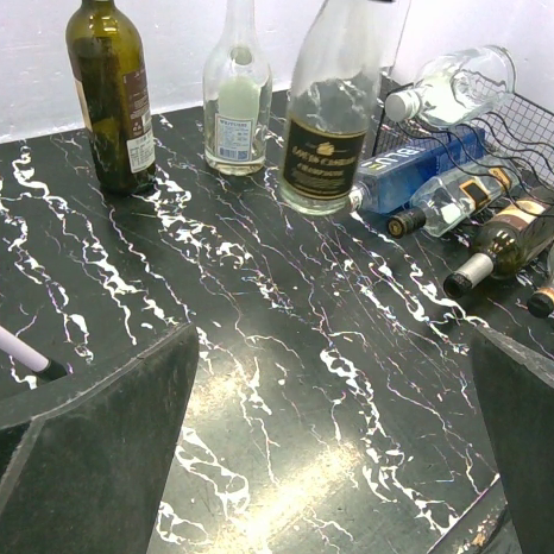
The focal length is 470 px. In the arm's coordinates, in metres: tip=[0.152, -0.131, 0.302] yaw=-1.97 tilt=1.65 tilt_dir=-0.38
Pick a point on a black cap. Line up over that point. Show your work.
Black cap: pixel (404, 222)
Going straight down, the gripper lands: below the image
Gap right in the image ≈ 0.123 m
Gap up in the image ≈ 0.348 m
Image right, in the arm's axes = (cos(yaw), sin(yaw)) = (cos(-1.97), sin(-1.97)) = (-0.389, -0.921)
Image up, in the arm's axes = (-sin(yaw), cos(yaw)) = (0.921, -0.389)
Move = gap right · image right + gap up · image up = 0.123 · (-0.389, -0.921) + 0.348 · (0.921, -0.389) = (0.273, -0.249) m
Target = tip + move = (0.152, -0.131) + (0.273, -0.249) = (0.425, -0.380) m
Distance to move = √(0.273² + (-0.249)²) = 0.369 m
Lined up already (within 0.02 m)? 0.369 ≥ 0.02, so no
